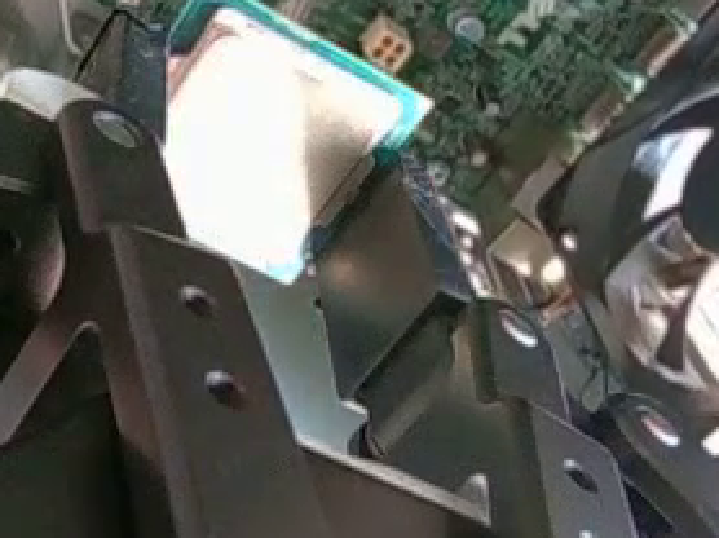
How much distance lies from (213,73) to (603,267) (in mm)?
140

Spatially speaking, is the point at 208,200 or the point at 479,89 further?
the point at 479,89

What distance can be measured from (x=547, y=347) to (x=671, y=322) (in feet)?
0.369

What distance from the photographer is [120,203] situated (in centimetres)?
9.8

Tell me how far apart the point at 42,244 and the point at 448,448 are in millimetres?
48

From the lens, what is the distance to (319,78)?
0.143 meters

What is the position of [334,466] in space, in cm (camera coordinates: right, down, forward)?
(-0.2, 1.7, 9.1)

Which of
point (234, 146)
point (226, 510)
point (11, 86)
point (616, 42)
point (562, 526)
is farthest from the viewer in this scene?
point (616, 42)

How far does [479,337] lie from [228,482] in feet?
0.185

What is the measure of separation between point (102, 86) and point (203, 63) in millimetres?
17

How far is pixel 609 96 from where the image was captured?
314 millimetres

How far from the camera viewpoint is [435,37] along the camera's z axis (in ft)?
0.983

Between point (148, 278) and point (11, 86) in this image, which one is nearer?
point (148, 278)

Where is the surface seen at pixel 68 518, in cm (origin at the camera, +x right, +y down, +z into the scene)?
(-2.0, 1.7, 6.9)

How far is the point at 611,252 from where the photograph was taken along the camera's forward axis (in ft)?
0.837

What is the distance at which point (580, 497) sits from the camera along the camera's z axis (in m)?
0.097

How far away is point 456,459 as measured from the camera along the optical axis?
0.359ft

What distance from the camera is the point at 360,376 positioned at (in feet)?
0.448

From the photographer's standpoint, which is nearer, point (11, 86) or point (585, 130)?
point (11, 86)

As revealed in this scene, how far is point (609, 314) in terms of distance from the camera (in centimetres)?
24.4

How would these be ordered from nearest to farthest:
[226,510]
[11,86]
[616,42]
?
[226,510] → [11,86] → [616,42]

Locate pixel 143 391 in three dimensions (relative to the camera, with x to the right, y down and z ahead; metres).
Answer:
(-0.016, 0.009, 0.076)

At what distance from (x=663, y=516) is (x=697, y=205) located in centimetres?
12.6
